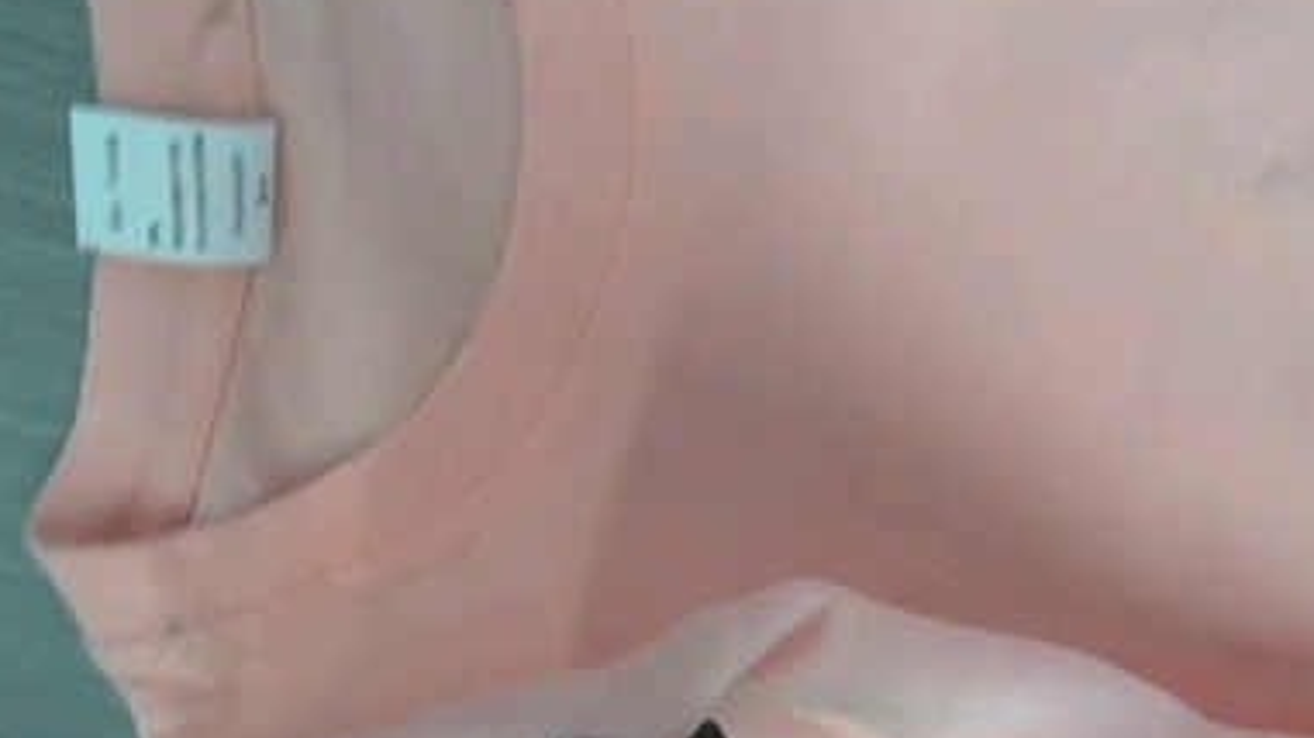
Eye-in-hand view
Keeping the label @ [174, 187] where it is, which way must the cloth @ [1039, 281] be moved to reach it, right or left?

left

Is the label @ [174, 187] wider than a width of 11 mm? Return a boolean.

true

